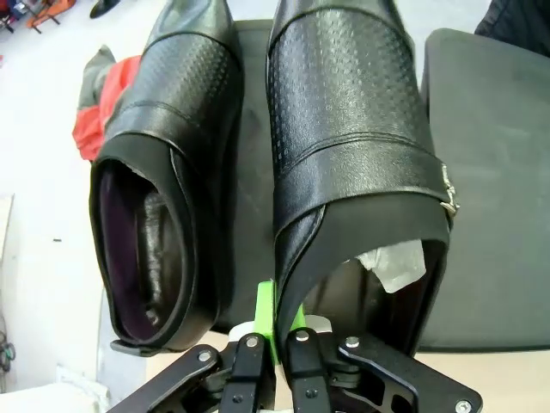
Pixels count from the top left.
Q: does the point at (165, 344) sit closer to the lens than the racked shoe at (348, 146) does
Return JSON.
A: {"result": false}
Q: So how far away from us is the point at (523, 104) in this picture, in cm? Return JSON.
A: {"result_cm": 18.1}
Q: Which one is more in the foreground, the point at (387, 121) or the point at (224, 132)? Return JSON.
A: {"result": "point at (387, 121)"}
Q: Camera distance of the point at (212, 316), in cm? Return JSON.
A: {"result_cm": 18.6}
